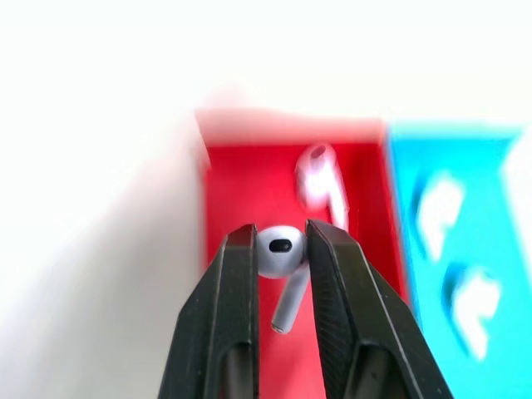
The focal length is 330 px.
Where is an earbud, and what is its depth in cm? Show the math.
Pixel: (320, 183)
Endpoints: (299, 194), (343, 185)
Apparent size = √((343 − 299)² + (194 − 185)²) = 45 px
True size ≈ 2.3 cm
Depth = focal length × true size / apparent size = 330 × 2.3 / 45 = 16.9 cm
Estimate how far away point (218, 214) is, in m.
0.163
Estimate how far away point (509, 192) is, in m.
0.184
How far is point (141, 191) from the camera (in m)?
0.164
